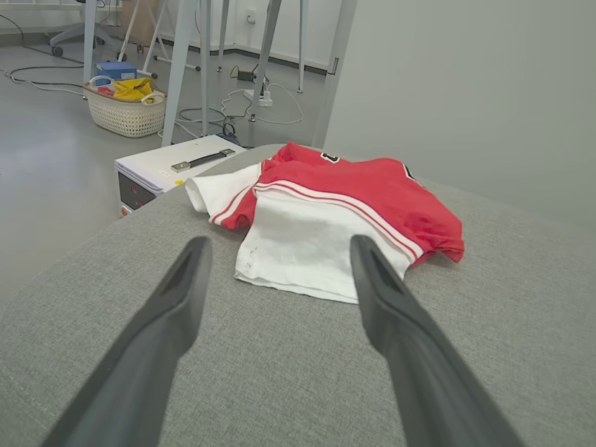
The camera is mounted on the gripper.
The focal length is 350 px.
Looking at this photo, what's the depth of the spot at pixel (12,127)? 127.9 centimetres
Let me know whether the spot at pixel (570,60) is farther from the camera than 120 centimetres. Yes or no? no
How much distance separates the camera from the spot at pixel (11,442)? 19.7 centimetres
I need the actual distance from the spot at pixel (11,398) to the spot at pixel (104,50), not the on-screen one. 272.8 centimetres
